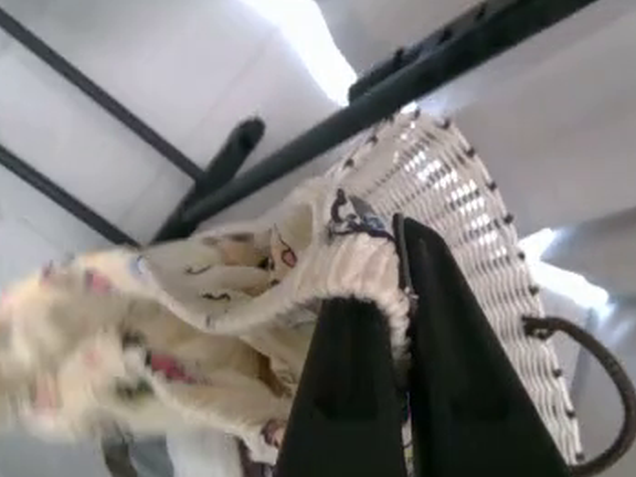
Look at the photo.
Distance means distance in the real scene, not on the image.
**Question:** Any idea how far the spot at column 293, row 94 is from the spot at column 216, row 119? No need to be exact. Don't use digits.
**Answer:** One hundred thirty-four millimetres

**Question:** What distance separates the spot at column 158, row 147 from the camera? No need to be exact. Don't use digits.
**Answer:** Eight hundred sixteen millimetres

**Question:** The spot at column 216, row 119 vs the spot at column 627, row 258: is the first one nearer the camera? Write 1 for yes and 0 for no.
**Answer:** 1

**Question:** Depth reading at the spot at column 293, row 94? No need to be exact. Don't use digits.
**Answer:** Nine hundred nineteen millimetres

